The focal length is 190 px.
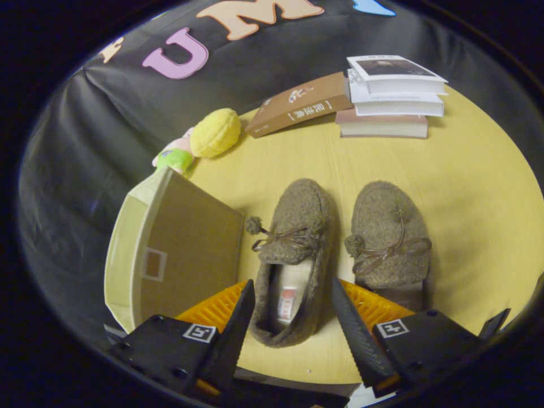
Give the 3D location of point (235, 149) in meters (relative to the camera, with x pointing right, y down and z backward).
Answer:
(-0.106, -0.175, -0.500)

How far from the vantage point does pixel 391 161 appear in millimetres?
239

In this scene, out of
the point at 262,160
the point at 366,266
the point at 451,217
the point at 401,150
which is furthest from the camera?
the point at 262,160

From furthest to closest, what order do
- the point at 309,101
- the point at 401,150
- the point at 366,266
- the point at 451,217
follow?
the point at 309,101
the point at 401,150
the point at 451,217
the point at 366,266

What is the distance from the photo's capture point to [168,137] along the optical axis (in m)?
0.832

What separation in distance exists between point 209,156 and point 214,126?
0.101 metres

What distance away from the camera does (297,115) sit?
357 millimetres

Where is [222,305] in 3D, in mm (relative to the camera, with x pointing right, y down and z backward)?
(-34, 74, -100)

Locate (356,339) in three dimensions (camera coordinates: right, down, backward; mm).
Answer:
(41, 80, -63)

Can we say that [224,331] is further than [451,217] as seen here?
No

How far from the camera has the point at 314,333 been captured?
174 mm

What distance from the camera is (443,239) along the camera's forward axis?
145 millimetres

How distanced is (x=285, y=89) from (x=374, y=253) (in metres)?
0.797

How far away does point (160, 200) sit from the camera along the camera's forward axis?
7.97 inches

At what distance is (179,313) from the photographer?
176 millimetres

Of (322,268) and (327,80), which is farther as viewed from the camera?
(327,80)

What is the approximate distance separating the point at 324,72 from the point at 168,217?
76.5 cm

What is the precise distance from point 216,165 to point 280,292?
43.6 cm

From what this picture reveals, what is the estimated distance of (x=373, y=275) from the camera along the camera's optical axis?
11.3 centimetres

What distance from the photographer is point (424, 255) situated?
100mm

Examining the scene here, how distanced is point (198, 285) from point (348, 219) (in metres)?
0.230

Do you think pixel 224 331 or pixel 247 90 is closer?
pixel 224 331

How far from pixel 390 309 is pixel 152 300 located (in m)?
0.228
